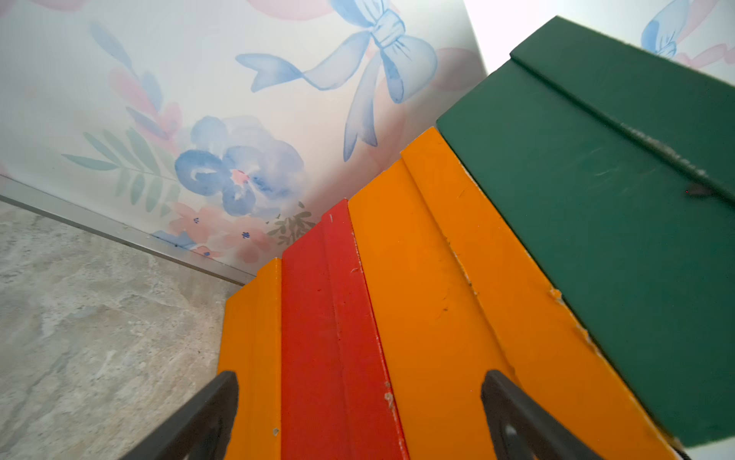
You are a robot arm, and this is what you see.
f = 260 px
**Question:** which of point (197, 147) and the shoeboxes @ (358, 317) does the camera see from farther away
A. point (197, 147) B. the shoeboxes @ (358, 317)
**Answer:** A.

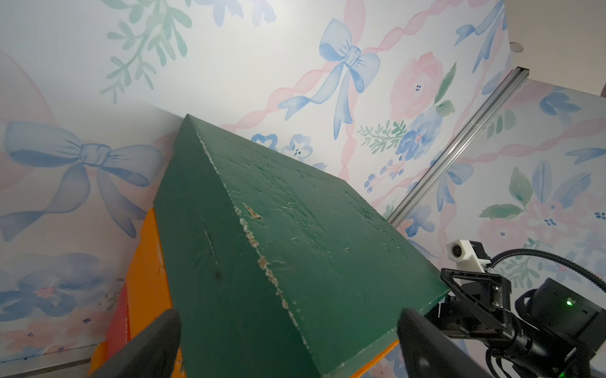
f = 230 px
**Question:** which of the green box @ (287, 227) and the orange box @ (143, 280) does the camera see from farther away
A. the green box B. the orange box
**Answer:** B.

